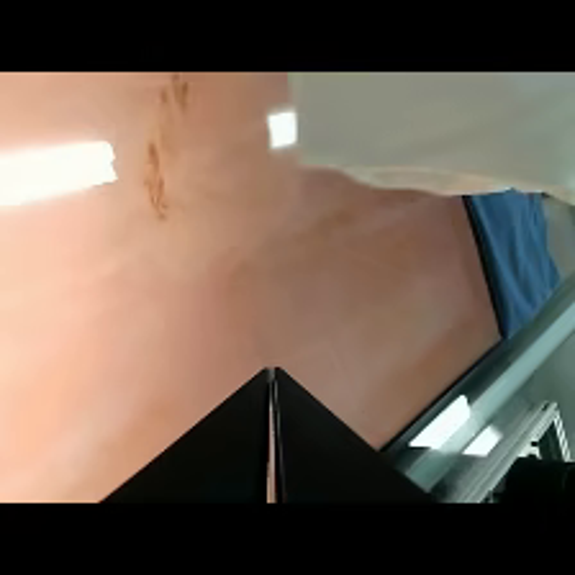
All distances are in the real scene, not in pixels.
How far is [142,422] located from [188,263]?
132 millimetres

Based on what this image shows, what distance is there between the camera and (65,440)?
0.42 meters

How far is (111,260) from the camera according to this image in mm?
457

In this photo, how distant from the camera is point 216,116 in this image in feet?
1.76

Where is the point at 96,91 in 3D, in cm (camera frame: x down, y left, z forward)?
(-15.4, 12.8, 45.8)

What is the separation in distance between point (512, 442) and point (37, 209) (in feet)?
2.31

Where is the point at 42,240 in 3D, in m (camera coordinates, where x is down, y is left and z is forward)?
(-0.039, 0.155, 0.422)

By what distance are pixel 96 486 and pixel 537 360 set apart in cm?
73.5

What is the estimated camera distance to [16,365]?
0.41 meters

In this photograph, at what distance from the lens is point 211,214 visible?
526mm

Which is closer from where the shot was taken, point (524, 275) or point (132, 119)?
point (132, 119)

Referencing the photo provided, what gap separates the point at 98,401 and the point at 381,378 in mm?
345

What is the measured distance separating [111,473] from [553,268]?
77.0 cm

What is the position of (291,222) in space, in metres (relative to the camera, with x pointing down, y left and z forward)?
(-0.072, -0.022, 0.593)

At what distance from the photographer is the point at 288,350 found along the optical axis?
1.906 ft

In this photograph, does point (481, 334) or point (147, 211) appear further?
point (481, 334)

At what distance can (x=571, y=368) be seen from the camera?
1027 millimetres

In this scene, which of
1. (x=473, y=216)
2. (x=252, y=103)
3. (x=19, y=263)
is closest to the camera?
(x=19, y=263)

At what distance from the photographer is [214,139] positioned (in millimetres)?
534

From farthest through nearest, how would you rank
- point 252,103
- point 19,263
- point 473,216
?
point 473,216, point 252,103, point 19,263

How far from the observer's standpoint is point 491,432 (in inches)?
32.62

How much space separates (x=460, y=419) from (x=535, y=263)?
0.927ft

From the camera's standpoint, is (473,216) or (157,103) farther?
(473,216)
